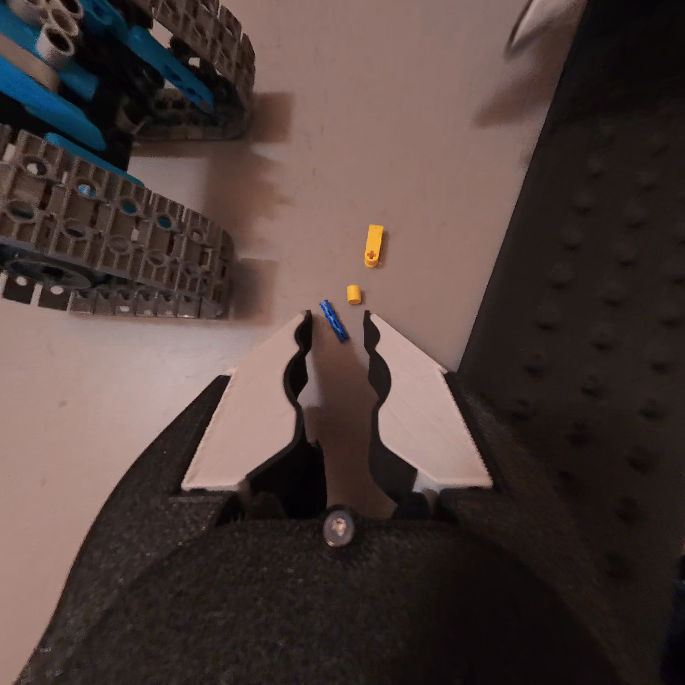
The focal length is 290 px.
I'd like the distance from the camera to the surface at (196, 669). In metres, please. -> 0.037
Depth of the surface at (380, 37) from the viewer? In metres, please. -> 0.192
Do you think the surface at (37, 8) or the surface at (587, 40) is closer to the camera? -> surface at (37, 8)
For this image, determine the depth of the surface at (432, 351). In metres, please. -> 0.150
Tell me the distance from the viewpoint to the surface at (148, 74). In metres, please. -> 0.110
